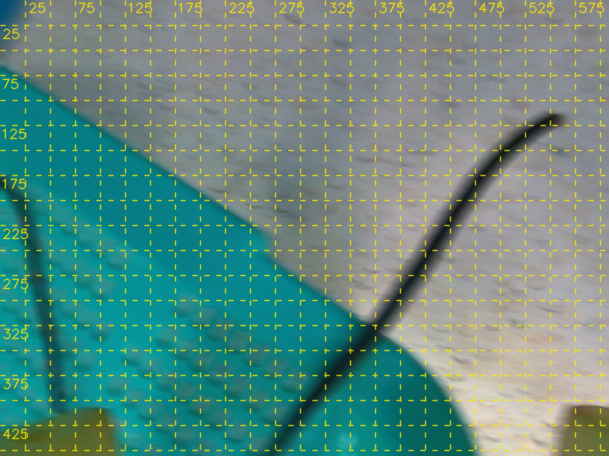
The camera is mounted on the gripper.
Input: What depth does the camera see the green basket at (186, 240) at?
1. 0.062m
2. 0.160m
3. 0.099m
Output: 3. 0.099m
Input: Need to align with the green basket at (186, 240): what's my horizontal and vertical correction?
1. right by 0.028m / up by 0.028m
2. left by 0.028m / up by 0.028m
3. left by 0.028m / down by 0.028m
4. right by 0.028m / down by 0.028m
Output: 2. left by 0.028m / up by 0.028m
